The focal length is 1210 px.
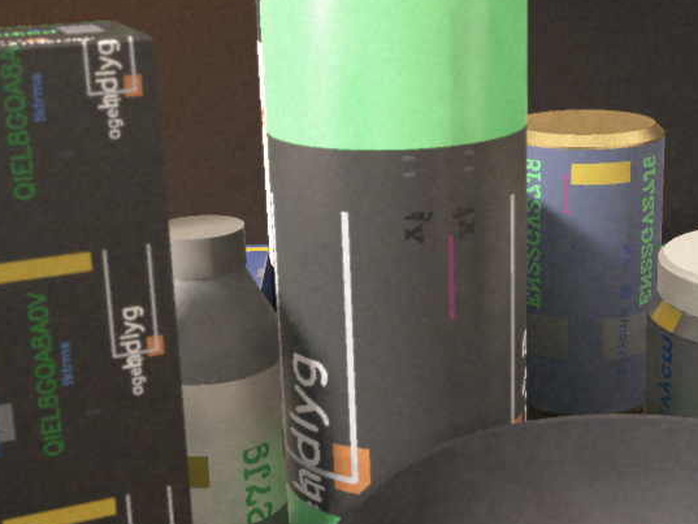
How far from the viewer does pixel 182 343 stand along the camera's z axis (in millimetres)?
384

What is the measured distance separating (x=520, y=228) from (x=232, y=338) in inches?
3.98

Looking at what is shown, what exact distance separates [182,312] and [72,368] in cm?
15.2

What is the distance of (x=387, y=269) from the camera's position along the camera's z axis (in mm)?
327

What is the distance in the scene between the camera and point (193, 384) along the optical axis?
386 mm

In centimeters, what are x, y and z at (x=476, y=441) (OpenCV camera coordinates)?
(3.6, 5.0, 33.9)

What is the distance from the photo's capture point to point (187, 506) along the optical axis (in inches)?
9.88

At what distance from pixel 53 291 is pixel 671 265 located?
0.757 feet

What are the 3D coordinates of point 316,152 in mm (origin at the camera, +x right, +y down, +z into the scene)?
(-9, -29, 325)

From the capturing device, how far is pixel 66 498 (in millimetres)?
241

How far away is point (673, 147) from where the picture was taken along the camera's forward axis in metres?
1.030

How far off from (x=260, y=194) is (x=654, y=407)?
55.0 cm

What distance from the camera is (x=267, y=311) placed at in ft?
1.314

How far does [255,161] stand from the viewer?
1.035 metres

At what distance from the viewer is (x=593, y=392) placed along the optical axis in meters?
0.498

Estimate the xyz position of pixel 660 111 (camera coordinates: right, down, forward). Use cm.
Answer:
(31.2, -15.1, 120.1)
